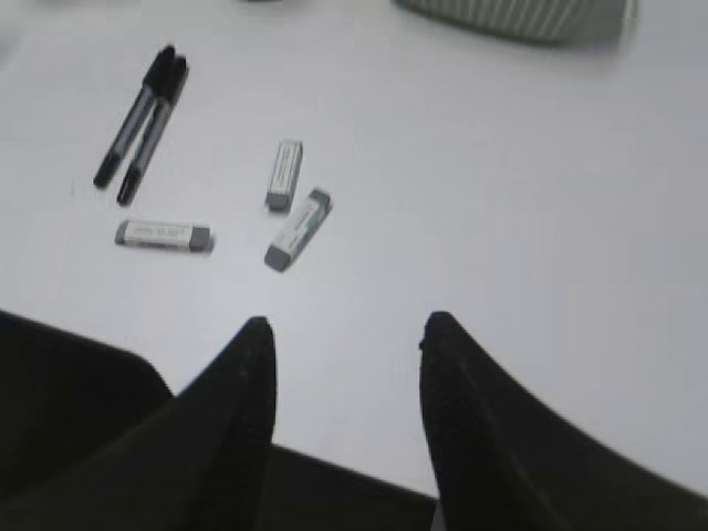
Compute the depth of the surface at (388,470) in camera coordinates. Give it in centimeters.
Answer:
30cm
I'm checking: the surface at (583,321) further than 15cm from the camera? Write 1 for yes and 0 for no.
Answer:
1
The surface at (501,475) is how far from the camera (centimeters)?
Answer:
7cm
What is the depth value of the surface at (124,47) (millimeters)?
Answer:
440mm
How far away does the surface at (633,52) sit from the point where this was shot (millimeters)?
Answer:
457mm
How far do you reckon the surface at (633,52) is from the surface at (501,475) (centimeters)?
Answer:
48cm
